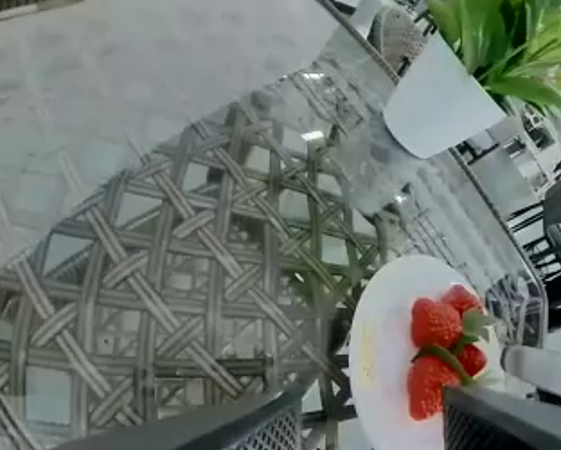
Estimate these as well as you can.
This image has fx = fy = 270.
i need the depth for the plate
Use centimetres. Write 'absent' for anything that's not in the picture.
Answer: About 12.9 cm from the camera.
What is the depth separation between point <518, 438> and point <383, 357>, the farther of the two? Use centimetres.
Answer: About 8.4 cm.
